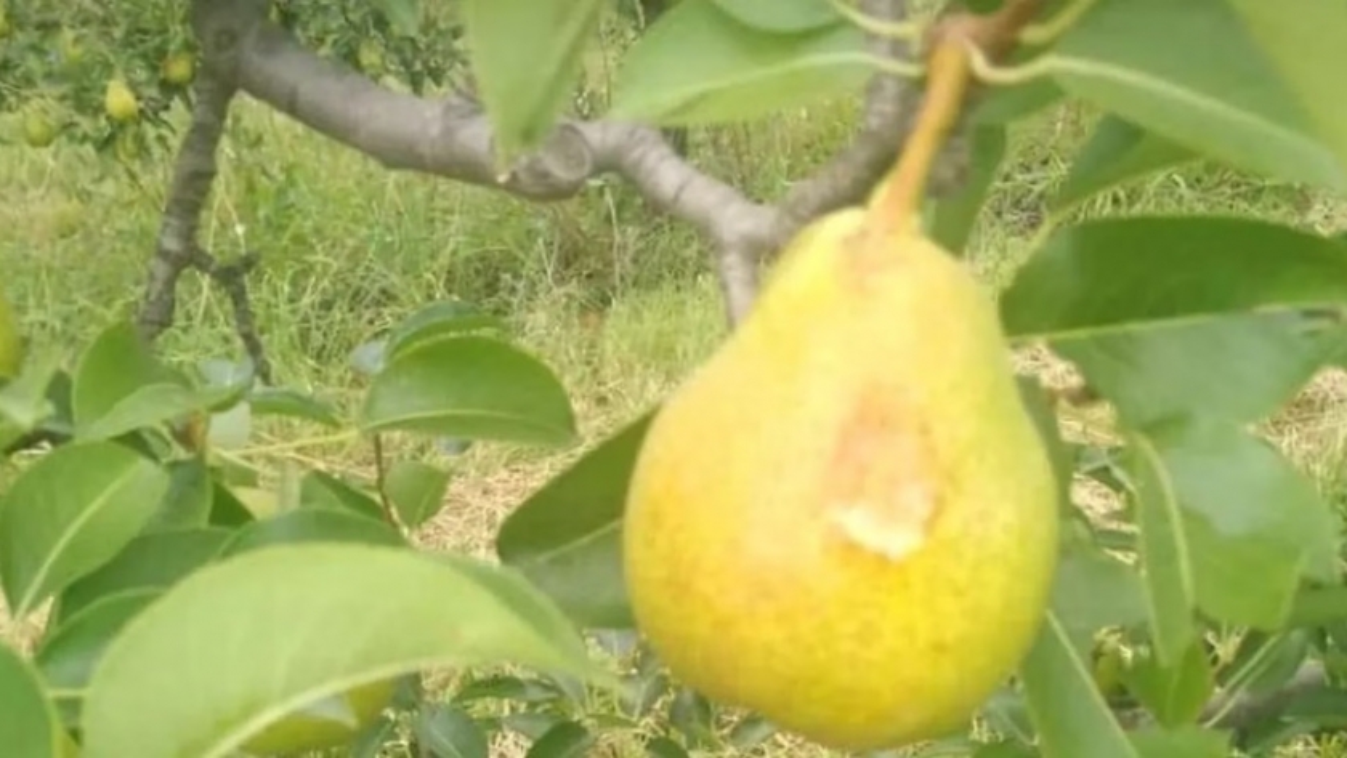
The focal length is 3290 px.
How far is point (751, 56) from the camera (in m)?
0.59
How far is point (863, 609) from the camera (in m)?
0.51
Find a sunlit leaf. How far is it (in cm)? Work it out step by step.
Location: (579, 532)
Endpoints: (562, 608), (640, 417)
Size in the image = sqrt((640 - 562)**2 + (608 - 417)**2) = 206 px
Actual size ~ 4.0 cm
Distance from the camera = focal length * actual size / size in the image = 3290 * 4.0 / 206 = 63.9 cm
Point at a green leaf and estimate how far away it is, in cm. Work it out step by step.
Location: (1163, 552)
Endpoints: (1144, 436), (1179, 657)
Size in the image = sqrt((1179 - 1144)**2 + (657 - 436)**2) = 224 px
Actual size ~ 4.0 cm
Distance from the camera = focal length * actual size / size in the image = 3290 * 4.0 / 224 = 58.8 cm
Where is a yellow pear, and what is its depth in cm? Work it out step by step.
Location: (849, 484)
Endpoints: (810, 739), (945, 47)
Size in the image = sqrt((945 - 810)**2 + (739 - 47)**2) = 705 px
Actual size ~ 11.1 cm
Distance from the camera = focal length * actual size / size in the image = 3290 * 11.1 / 705 = 51.8 cm
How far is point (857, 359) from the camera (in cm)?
53.3
